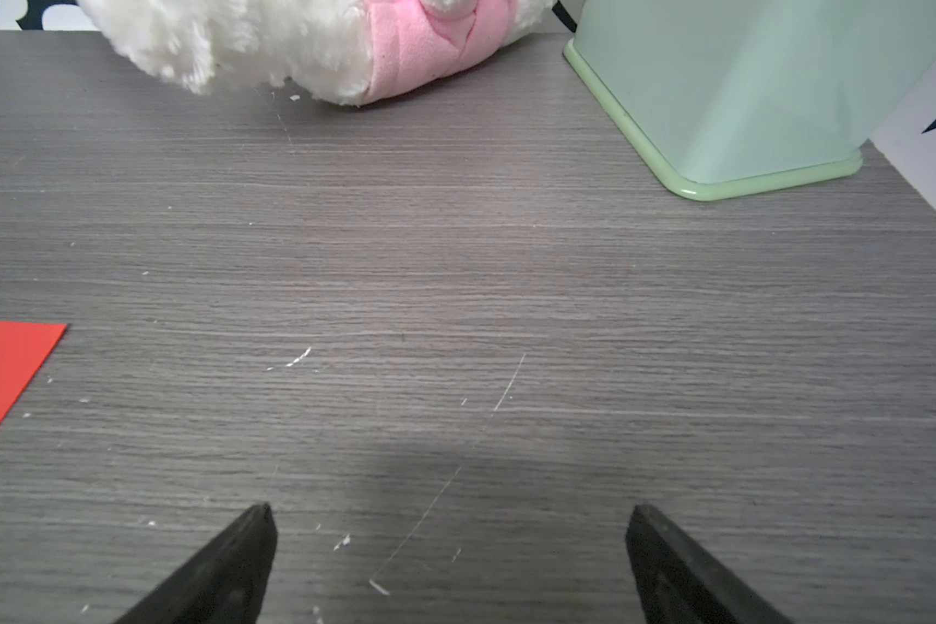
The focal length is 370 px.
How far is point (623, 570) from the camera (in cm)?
11.9
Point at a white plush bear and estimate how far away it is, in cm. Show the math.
Location: (363, 40)
Opposite edges: (112, 43), (506, 43)
Span in the image = 506 - 112 = 394 px
True span: about 22.6 cm
Depth = focal length * true span / span in the image = 370 * 22.6 / 394 = 21.2 cm
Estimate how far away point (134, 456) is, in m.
0.142
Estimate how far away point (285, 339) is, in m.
0.168
